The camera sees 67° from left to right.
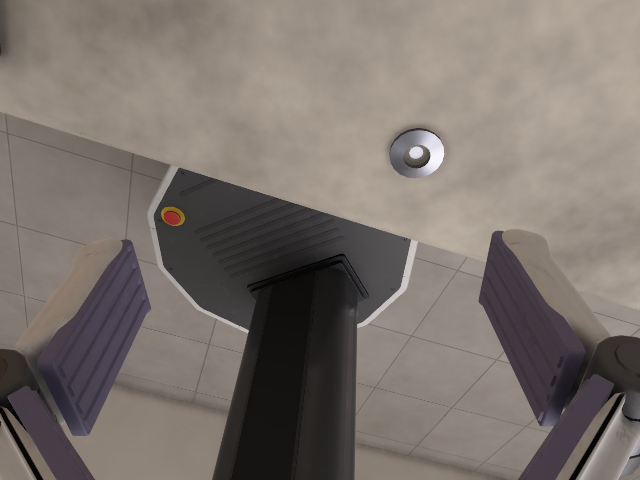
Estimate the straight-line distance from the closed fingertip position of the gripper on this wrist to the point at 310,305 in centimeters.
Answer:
80.1

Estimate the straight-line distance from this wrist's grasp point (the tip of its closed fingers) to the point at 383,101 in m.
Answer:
0.163

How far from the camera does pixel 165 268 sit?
3.455 ft

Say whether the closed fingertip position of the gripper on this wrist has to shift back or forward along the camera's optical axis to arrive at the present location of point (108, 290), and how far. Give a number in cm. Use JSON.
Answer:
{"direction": "back", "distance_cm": 2.2}

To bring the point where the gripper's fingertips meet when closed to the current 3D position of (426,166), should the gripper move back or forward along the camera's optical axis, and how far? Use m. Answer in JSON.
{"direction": "forward", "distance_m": 0.151}

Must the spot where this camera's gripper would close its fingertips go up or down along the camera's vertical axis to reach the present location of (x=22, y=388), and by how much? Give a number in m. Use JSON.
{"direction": "down", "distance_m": 0.019}

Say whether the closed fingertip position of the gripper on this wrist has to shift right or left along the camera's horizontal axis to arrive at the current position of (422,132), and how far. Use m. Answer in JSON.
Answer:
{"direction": "right", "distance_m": 0.061}

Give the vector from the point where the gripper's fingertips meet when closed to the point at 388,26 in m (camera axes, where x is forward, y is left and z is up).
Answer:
(0.108, -0.037, 0.117)

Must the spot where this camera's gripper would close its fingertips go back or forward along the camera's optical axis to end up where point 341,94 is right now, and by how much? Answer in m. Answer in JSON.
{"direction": "forward", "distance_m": 0.132}

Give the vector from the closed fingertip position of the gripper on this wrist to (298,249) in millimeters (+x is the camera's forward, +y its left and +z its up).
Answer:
(855, 42, -11)

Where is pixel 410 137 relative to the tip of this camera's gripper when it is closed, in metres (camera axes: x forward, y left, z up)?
(0.141, -0.054, 0.067)

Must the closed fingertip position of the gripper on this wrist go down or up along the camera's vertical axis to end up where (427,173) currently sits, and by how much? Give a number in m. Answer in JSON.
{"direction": "up", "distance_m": 0.049}

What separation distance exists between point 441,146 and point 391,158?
0.097 feet

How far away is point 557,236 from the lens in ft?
1.044

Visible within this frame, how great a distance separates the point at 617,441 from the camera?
0.083 meters

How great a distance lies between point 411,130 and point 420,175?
0.099ft

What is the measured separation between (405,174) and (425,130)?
3.0 centimetres

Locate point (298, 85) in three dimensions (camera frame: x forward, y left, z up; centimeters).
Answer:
(26.7, 1.2, 8.6)

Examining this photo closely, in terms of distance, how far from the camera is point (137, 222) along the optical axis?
4.286 ft

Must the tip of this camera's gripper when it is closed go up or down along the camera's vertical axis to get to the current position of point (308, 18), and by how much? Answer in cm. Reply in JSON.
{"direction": "up", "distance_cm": 12.1}
